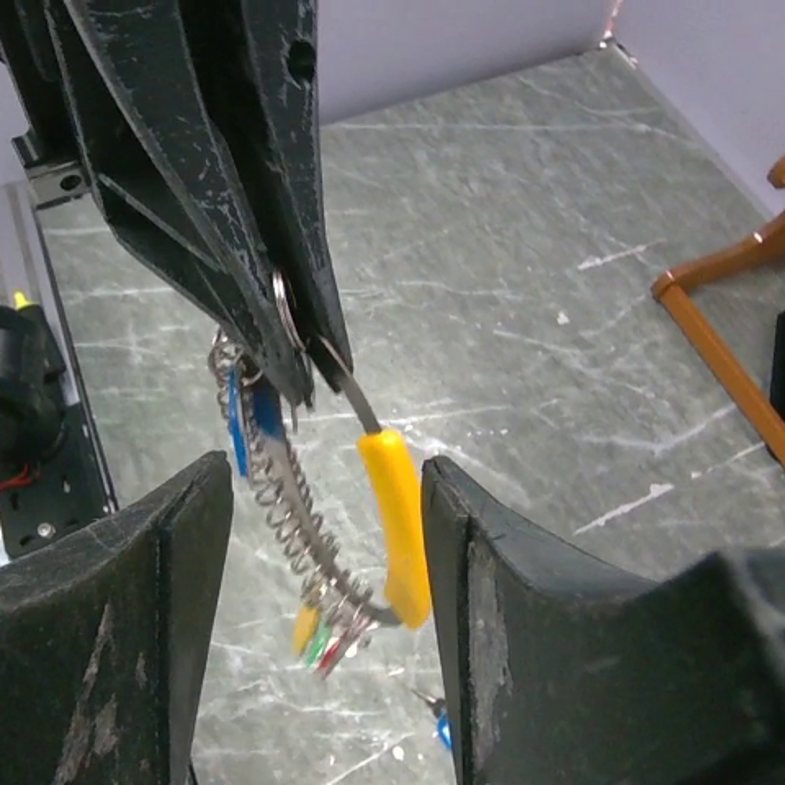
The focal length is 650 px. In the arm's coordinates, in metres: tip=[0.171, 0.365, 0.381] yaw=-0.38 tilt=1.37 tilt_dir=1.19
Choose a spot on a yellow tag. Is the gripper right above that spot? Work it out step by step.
Yellow tag: pixel (383, 450)
Spot straight below the gripper: (340, 642)
Gap right in the image ~ 0.012 m
Gap up in the image ~ 0.009 m
Image right, in the arm's axes = (cos(yaw), sin(yaw)) = (cos(-0.38), sin(-0.38)) = (0.929, -0.371)
Image up, in the arm's axes = (-sin(yaw), cos(yaw)) = (0.371, 0.929)
Move = gap right * image right + gap up * image up = 0.012 * (0.929, -0.371) + 0.009 * (0.371, 0.929) = (0.014, 0.004) m
New position = tip + move = (0.171, 0.365) + (0.014, 0.004) = (0.185, 0.369) m
Length of the move = sqrt(0.014**2 + 0.004**2) = 0.015 m
Lined up (within 0.02 m)? 0.015 < 0.02, so yes
